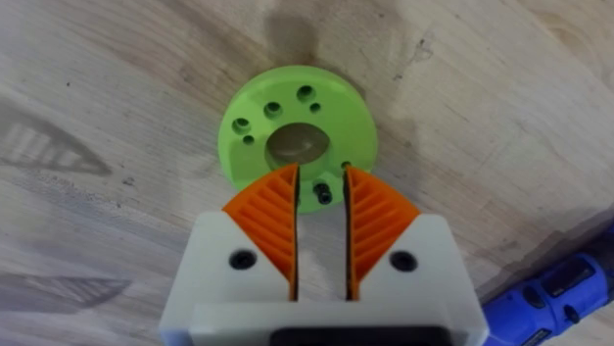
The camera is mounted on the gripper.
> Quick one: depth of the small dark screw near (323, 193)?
22 cm
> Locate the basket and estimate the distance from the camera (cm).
I can't find the basket in this picture.
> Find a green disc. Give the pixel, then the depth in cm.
(290, 116), 18 cm
